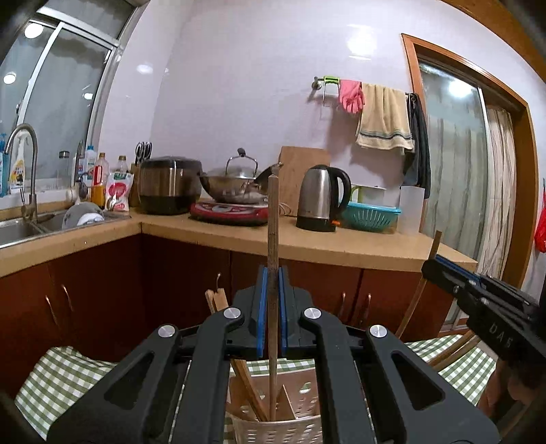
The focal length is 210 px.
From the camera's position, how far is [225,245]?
0.560 meters

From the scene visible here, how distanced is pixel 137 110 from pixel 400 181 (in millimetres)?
1643

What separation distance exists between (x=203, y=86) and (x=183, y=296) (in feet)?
3.968

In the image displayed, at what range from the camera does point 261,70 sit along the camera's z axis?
1011 millimetres

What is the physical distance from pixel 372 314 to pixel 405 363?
0.572 meters

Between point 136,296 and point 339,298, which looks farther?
point 136,296

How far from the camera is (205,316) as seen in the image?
2.048ft

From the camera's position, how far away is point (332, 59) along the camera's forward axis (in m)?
0.919

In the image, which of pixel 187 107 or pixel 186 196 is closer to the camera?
pixel 186 196

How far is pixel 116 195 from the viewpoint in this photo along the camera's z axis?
29.50 inches

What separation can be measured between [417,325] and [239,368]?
626mm

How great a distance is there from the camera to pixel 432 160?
3.637ft

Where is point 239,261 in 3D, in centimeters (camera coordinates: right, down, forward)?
(-9.5, 11.1, 56.8)

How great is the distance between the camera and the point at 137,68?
0.893 meters

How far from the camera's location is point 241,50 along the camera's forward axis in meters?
1.012

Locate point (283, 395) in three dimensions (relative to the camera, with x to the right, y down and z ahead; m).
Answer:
(0.011, 0.190, 0.170)

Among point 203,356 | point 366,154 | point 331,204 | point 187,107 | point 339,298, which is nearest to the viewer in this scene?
point 203,356

